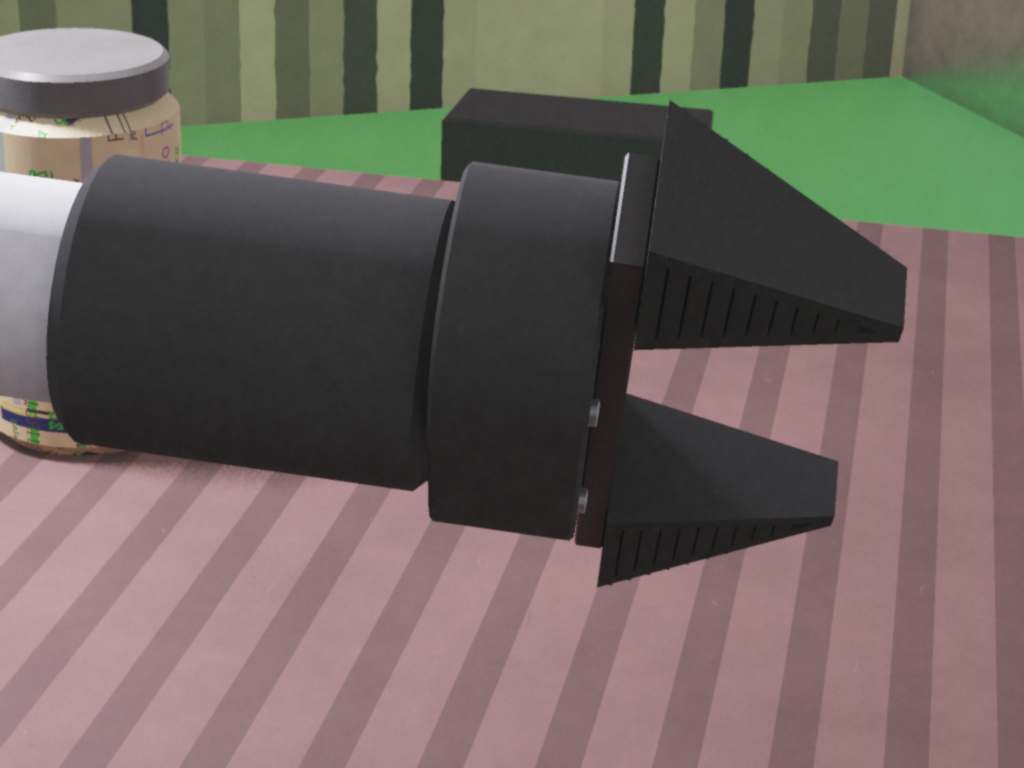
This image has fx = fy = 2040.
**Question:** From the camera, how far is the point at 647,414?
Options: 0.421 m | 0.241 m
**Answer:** 0.421 m

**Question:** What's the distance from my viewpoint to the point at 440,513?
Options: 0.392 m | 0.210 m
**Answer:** 0.392 m

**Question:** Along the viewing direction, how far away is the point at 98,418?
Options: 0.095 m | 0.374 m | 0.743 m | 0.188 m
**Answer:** 0.374 m

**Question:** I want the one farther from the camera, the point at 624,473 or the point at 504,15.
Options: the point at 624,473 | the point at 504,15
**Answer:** the point at 504,15

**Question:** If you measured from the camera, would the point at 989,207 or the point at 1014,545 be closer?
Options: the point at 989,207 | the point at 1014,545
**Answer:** the point at 1014,545

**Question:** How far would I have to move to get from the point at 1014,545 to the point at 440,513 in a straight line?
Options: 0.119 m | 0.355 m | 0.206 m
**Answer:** 0.355 m

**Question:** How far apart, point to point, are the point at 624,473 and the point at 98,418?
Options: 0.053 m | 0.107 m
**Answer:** 0.107 m

